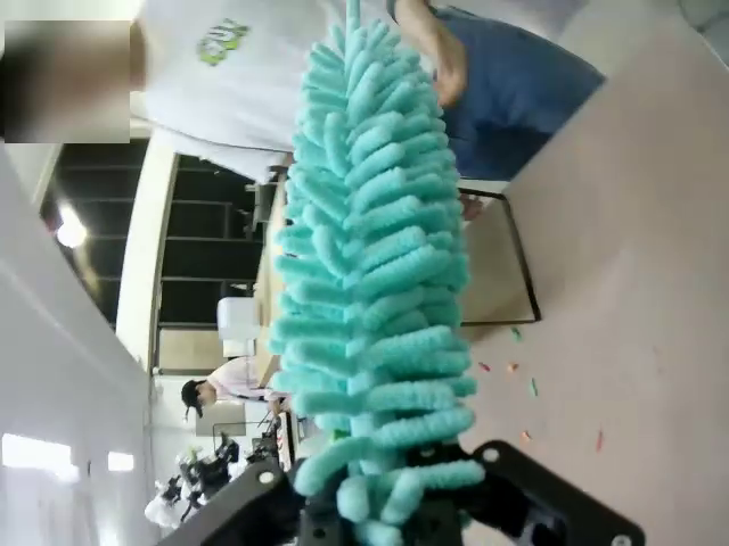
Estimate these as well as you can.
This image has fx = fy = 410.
Tell me the distance from the camera to the shelf at column 499, row 273. [millimetres]
=> Roughly 615 mm from the viewpoint.
Tell me the distance from the camera to the teal duster at column 371, row 284. [millimetres]
=> Roughly 118 mm from the viewpoint.
Tell me the distance from the camera to the spot at column 404, row 416. [millimetres]
=> Roughly 108 mm from the viewpoint.
Tell me the distance from the camera to the spot at column 190, row 420. [millimetres]
=> Roughly 5112 mm from the viewpoint.
Tell me the distance from the camera to the spot at column 265, row 126. [millimetres]
=> Roughly 640 mm from the viewpoint.
Tell me the distance from the camera to the spot at column 581, row 31. [millimetres]
=> Roughly 1316 mm from the viewpoint.
Calculate the distance from the spot at column 265, row 126 to the shelf at column 499, row 273. [millimetres]
=> 448 mm
